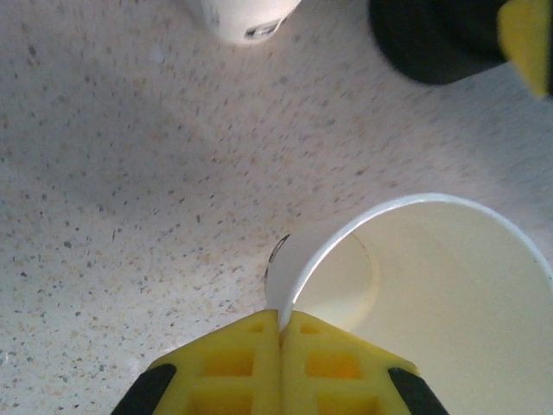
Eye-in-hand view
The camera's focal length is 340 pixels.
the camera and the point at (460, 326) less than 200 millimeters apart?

Yes.

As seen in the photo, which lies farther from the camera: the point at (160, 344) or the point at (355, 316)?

The farther one is the point at (160, 344).

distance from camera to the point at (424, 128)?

Around 220 millimeters.

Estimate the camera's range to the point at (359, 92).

About 211 millimeters.

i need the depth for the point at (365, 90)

Roughly 211 millimeters from the viewpoint.

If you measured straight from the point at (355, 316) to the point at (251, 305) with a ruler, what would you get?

The distance is about 67 millimeters.

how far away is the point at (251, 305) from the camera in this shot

It's roughly 207 millimeters from the lens.

